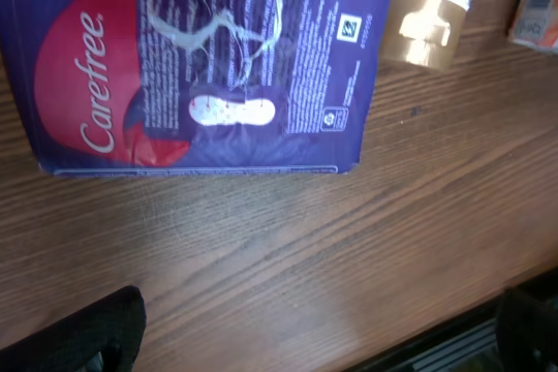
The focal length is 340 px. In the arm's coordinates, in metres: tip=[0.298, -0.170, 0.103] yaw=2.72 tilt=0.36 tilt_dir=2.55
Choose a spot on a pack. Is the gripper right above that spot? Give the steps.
Pack: pixel (169, 87)
Spot straight below the gripper: (242, 152)
Gap right in the picture: about -0.028 m
Gap up in the picture: about 0.051 m
Picture right, in the arm's axes = (cos(yaw), sin(yaw)) = (cos(2.72), sin(2.72)) = (-0.912, 0.409)
Picture up, in the arm's axes = (-sin(yaw), cos(yaw)) = (-0.409, -0.912)
Move = gap right * picture right + gap up * picture up = -0.028 * (-0.912, 0.409) + 0.051 * (-0.409, -0.912) = (0.005, -0.058) m
New position = tip + move = (0.298, -0.170) + (0.005, -0.058) = (0.303, -0.228) m
Distance to move = sqrt(0.005^2 + (-0.058)^2) = 0.058 m
Lined up (within 0.02 m)? 0.058 >= 0.02, so no
